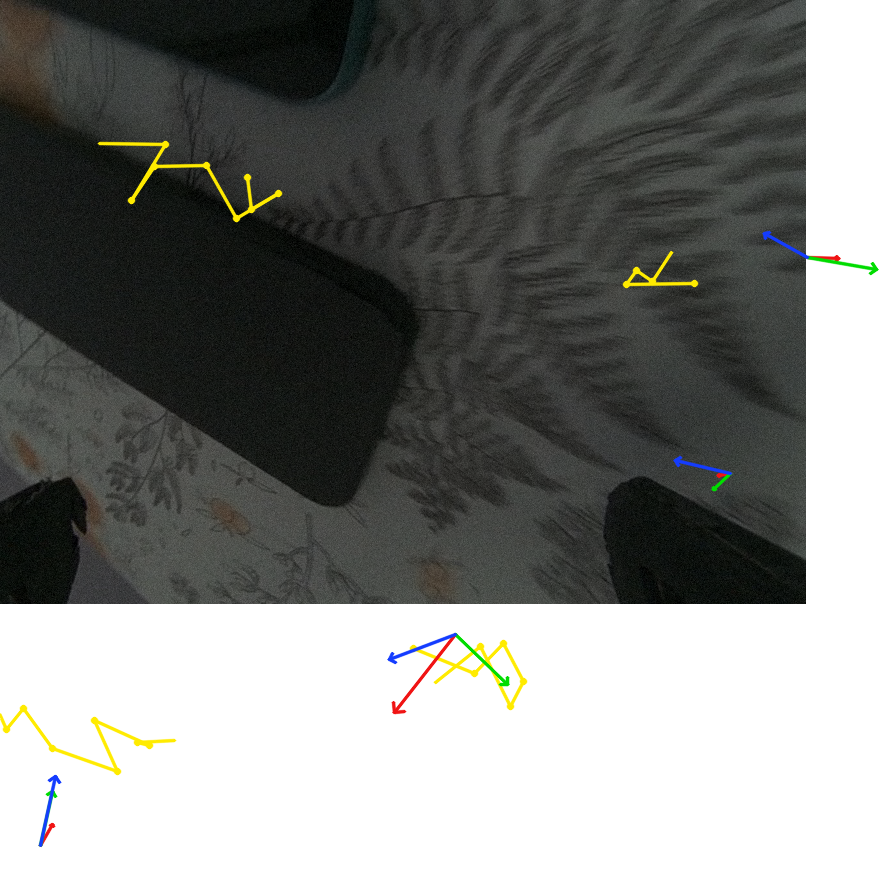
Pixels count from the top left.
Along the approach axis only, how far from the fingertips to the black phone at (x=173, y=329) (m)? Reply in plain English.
It's 0.065 m.
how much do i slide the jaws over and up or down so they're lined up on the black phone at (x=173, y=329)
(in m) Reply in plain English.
Shift 0.046 m left and 0.001 m up.
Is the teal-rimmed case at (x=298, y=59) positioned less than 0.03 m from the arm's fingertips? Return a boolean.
false
